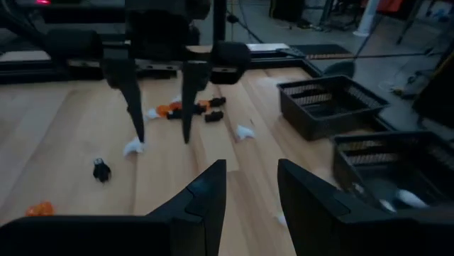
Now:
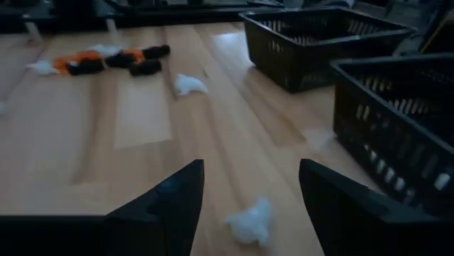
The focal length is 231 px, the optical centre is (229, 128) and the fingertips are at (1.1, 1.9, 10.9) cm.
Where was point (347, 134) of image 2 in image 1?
[337, 172]
